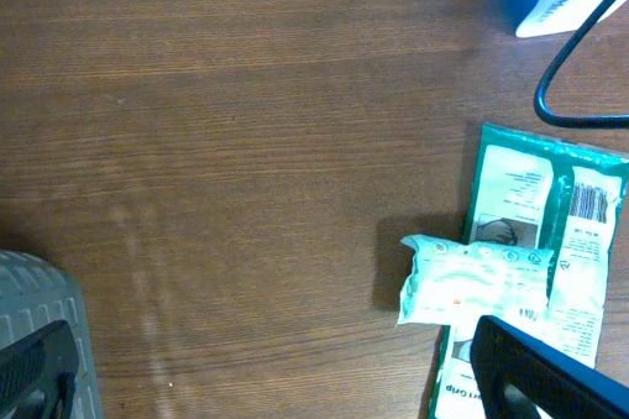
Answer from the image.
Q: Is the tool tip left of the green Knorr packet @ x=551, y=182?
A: Yes.
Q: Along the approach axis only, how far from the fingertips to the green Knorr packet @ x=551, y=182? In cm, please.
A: 25.6 centimetres.
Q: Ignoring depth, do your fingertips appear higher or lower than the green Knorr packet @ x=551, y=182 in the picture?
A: Lower.
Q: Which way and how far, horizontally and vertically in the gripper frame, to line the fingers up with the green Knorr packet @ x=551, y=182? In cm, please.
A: Right by 24.6 centimetres and down by 7.0 centimetres.
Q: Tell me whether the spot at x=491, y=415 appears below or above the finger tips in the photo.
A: Below.
